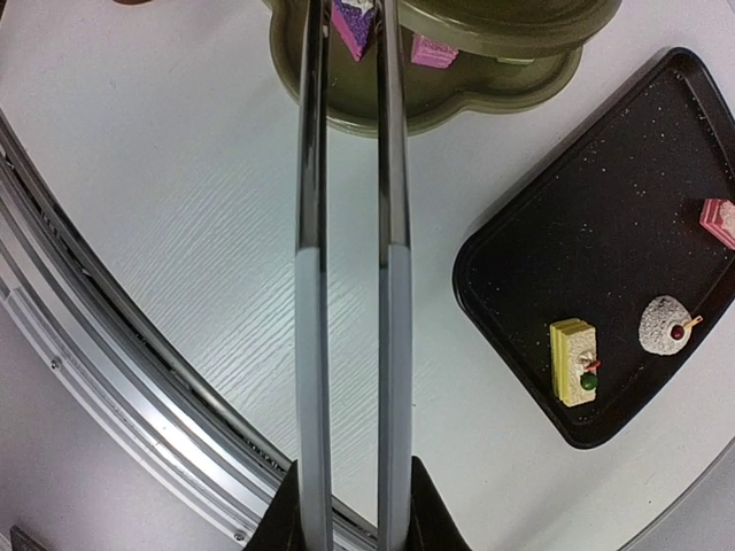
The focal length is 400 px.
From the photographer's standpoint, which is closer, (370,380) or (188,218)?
(188,218)

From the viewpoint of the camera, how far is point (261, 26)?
0.850 ft

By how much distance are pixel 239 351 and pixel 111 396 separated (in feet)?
0.445

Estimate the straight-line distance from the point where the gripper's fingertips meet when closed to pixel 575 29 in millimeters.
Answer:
188

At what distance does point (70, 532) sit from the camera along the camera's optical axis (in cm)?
33.1

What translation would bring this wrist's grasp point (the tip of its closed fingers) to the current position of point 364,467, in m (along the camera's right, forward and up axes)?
(0.005, 0.229, -0.118)

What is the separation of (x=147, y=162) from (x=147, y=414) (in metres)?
0.216

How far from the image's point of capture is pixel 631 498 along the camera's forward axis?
340 millimetres

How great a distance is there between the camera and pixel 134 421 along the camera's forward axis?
30.1 cm

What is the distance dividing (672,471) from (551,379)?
265 mm

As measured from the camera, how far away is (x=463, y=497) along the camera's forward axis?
33.0 cm

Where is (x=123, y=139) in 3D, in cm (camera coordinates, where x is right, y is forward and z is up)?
(-19.4, 27.2, 11.2)

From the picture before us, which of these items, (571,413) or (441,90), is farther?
(571,413)

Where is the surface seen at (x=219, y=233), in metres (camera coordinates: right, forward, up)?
(-0.106, 0.287, 0.032)

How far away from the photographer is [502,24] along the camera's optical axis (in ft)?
0.427

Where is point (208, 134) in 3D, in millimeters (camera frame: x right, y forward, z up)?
(-115, 273, 108)

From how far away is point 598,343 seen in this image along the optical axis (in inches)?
12.00

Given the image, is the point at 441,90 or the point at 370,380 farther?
the point at 370,380

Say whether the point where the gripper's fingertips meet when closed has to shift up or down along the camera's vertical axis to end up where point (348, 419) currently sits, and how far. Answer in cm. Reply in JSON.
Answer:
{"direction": "down", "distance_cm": 6.7}

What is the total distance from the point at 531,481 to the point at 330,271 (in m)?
0.284

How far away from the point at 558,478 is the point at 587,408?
0.083m

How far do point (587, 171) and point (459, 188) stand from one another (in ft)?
0.373

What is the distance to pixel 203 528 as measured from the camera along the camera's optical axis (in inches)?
12.67

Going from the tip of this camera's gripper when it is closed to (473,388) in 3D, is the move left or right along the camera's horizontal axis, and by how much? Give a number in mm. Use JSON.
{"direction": "right", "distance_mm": 95}

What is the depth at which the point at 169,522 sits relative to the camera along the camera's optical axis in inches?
12.65
